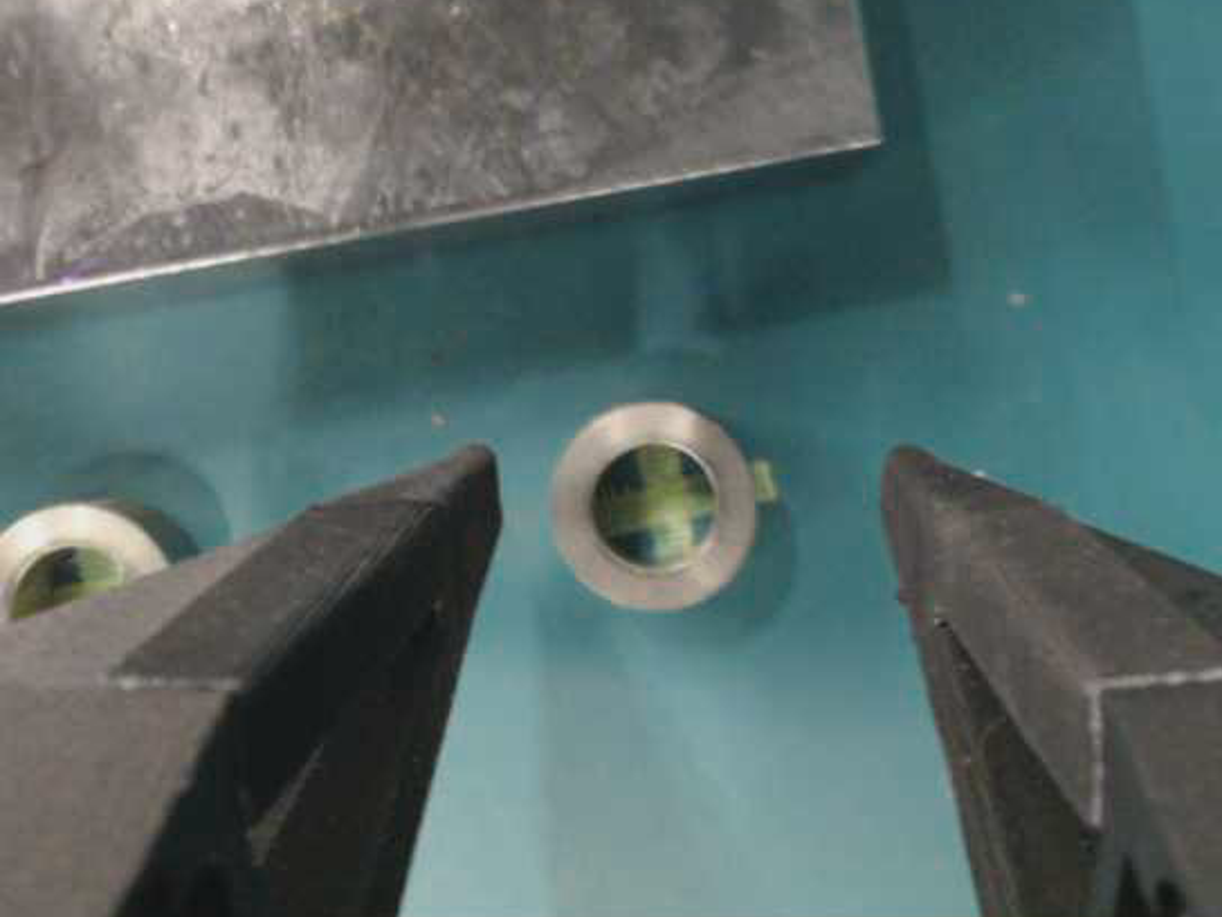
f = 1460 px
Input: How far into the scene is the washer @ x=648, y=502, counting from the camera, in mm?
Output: 184 mm, roughly.
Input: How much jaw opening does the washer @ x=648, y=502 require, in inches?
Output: I'd say 1.0 in.
